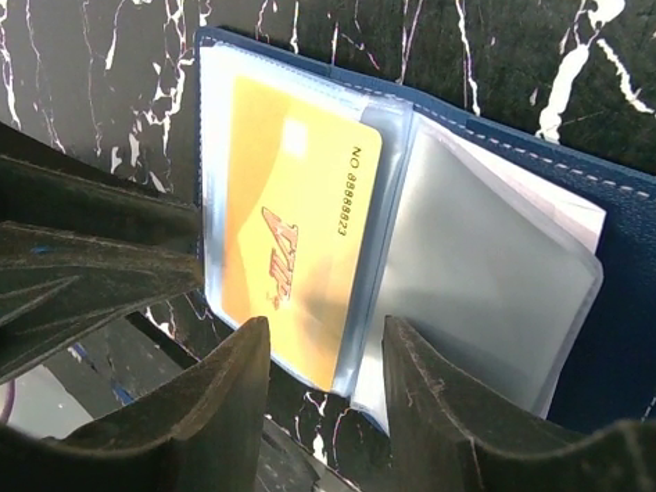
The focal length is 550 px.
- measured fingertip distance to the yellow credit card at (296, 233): 30 millimeters
